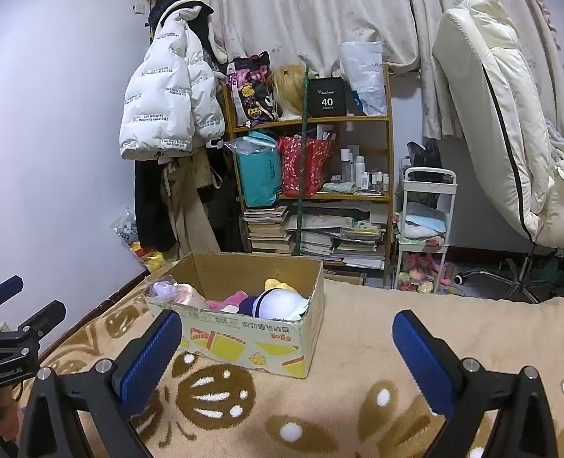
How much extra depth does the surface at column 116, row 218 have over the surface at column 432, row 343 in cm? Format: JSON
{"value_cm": 102.9}

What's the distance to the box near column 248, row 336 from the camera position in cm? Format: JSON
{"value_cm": 27.8}

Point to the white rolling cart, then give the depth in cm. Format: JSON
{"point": [424, 230], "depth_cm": 80.0}

